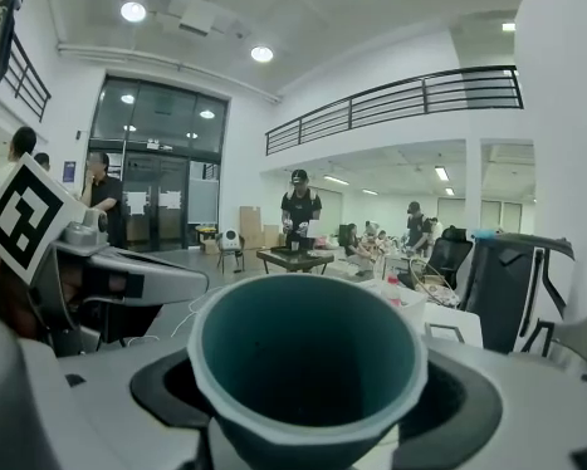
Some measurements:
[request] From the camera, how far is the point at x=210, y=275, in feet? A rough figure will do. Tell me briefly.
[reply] Close to 10 ft.
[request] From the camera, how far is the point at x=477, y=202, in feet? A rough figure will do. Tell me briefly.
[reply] Close to 6 ft.
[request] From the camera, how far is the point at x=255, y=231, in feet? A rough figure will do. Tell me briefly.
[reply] Close to 20 ft.
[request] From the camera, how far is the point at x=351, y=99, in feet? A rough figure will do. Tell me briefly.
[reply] Close to 11 ft.
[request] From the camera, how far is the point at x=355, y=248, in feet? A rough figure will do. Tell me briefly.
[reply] Close to 12 ft.
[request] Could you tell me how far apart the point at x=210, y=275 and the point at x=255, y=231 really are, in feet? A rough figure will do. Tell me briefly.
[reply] 10 ft or so.
